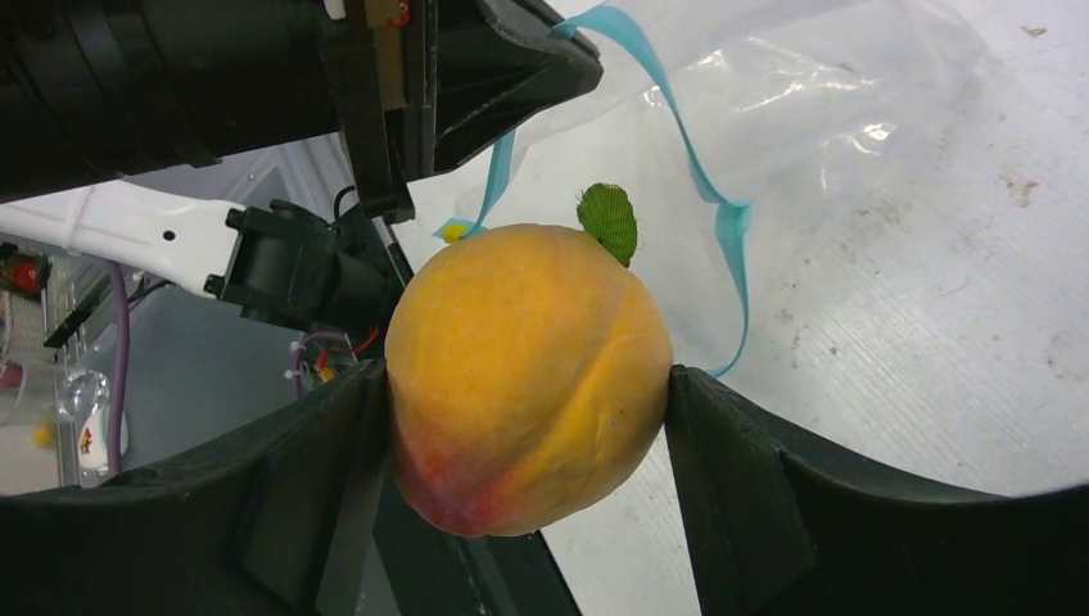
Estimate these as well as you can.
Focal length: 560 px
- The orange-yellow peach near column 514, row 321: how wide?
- 6.8 cm or so.
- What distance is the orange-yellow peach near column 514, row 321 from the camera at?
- About 12.0 cm from the camera.
